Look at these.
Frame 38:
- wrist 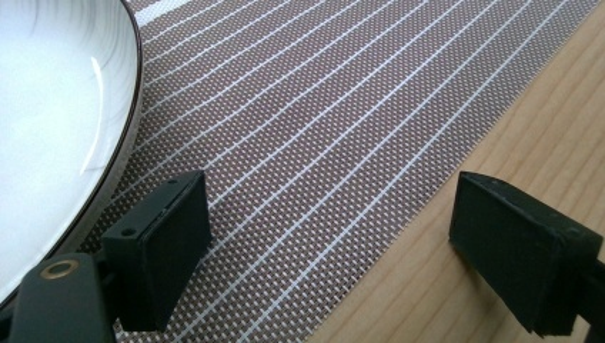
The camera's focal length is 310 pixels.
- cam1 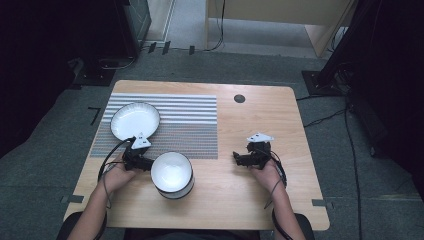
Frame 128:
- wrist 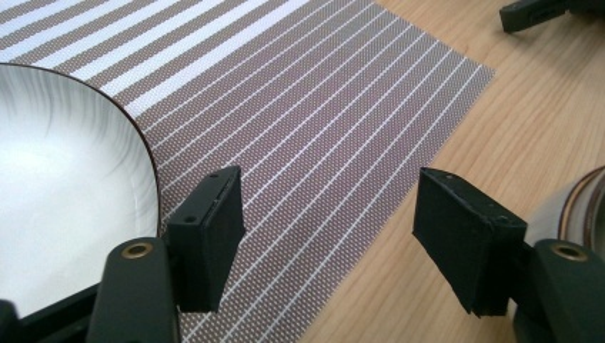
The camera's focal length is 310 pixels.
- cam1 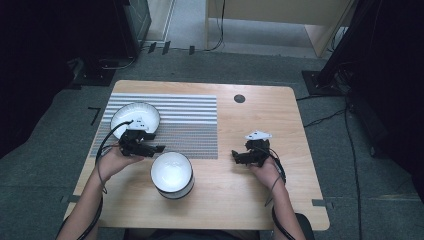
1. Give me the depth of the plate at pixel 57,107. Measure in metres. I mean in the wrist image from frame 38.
0.118 meters.
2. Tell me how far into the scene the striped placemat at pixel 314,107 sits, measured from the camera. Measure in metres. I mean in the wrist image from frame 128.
0.202 meters.
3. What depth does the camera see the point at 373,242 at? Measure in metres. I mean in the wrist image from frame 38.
0.098 meters.
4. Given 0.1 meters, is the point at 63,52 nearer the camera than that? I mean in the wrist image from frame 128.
Nope.
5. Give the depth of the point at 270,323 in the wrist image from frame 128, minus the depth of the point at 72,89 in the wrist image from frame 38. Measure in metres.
0.022 meters.
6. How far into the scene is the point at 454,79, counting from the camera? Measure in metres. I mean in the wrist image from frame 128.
0.228 meters.
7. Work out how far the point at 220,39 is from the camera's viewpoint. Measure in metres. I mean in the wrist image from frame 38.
0.146 meters.
